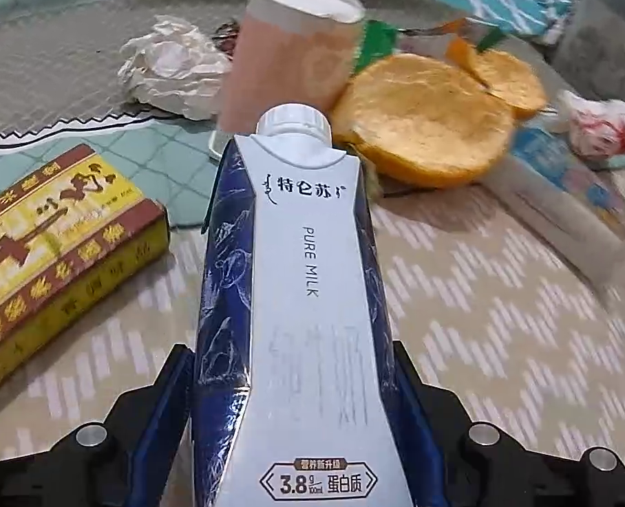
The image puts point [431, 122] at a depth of 8.1 inches.
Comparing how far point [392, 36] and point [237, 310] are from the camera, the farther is point [392, 36].
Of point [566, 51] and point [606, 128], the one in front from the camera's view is point [606, 128].
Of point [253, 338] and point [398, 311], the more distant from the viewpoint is point [398, 311].
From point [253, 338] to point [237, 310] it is 0.3 inches.
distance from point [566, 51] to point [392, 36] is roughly 21.1 inches
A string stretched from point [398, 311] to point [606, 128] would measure 10.6 inches.
